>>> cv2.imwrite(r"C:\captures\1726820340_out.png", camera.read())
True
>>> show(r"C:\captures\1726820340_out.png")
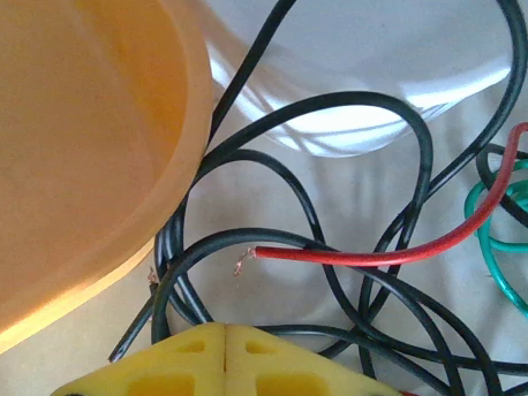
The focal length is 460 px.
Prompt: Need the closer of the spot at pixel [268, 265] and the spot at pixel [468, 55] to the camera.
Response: the spot at pixel [268, 265]

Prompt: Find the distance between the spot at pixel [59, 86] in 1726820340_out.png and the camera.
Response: about 16.5 cm

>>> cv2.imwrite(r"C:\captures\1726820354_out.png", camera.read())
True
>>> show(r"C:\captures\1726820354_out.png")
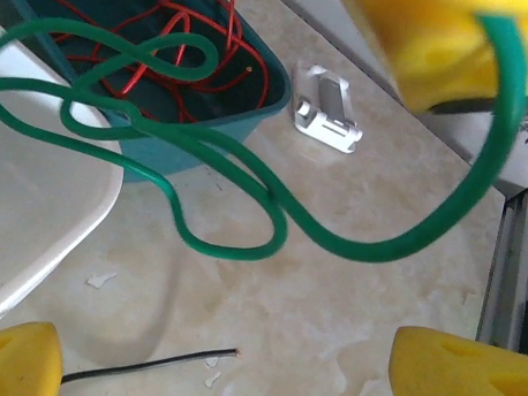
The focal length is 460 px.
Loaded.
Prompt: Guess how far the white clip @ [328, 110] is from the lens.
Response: about 40.6 cm

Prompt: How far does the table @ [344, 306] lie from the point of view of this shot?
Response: about 30.8 cm

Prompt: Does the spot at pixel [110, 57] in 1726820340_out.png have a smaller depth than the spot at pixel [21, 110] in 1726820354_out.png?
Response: yes

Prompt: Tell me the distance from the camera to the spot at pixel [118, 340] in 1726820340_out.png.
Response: about 14.3 cm

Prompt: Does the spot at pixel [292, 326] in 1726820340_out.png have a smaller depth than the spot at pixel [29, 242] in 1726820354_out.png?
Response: yes

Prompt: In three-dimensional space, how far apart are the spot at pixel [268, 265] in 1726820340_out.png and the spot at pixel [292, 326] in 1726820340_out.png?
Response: about 2.1 cm

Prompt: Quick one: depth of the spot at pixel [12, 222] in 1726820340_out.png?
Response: about 14.7 cm

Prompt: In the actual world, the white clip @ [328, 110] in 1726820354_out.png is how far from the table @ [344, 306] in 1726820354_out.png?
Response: about 17.8 cm

